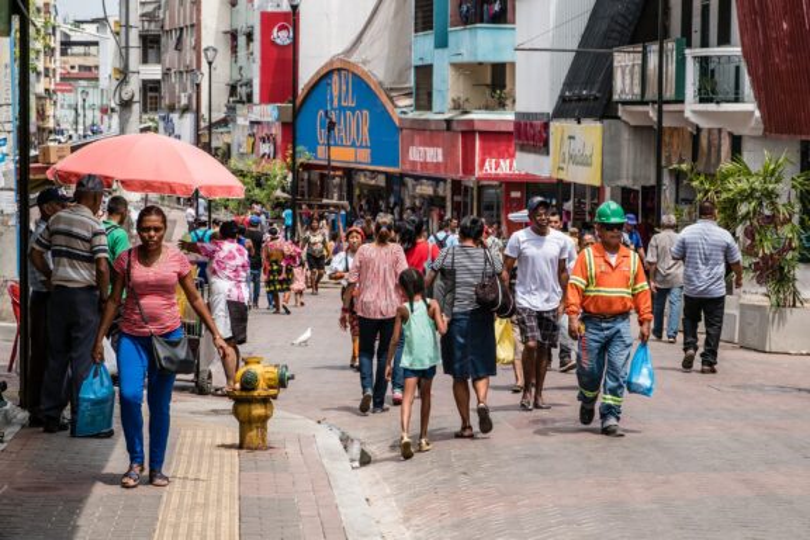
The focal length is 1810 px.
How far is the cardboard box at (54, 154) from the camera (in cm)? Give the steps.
Edge pixels: (38, 153), (70, 152)
Actual size ≈ 37.8 cm
Apparent size = √((70 - 38)² + (153 - 152)²) = 32 px
Depth = focal length × actual size / apparent size = 1810 × 37.8 / 32 = 2138.1 cm
